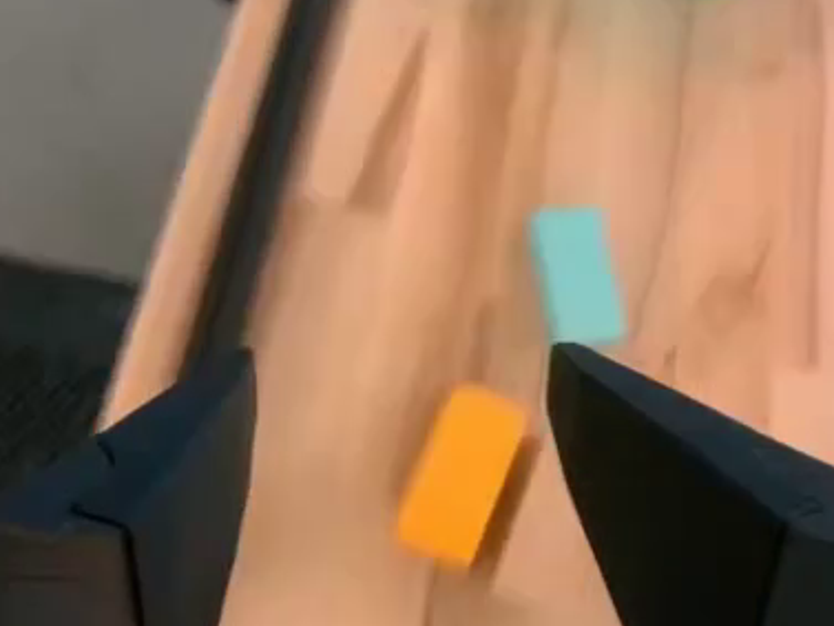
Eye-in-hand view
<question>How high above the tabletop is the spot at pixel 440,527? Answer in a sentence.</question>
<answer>Measured up from the tabletop, the spot at pixel 440,527 is at 32 millimetres.</answer>
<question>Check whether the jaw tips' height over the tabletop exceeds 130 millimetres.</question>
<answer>yes</answer>
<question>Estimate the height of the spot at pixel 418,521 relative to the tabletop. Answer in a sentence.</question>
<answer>Measured up from the tabletop, the spot at pixel 418,521 is at 32 millimetres.</answer>
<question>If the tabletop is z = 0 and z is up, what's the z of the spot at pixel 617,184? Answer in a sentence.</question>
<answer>The spot at pixel 617,184 is 0 millimetres above the tabletop.</answer>
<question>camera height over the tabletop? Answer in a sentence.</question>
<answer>The camera is 303 millimetres above the tabletop.</answer>
